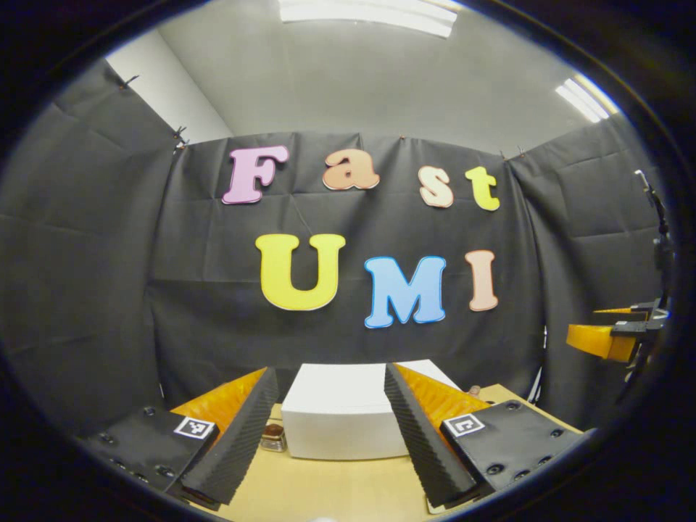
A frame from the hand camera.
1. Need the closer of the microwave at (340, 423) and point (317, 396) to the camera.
The microwave at (340, 423).
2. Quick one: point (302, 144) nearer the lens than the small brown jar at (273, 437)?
No.
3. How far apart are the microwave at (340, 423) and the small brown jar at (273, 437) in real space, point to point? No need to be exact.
24 cm.
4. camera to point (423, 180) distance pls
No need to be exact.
104 cm.
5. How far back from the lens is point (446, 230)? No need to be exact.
101 cm.
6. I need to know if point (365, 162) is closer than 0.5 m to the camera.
No.
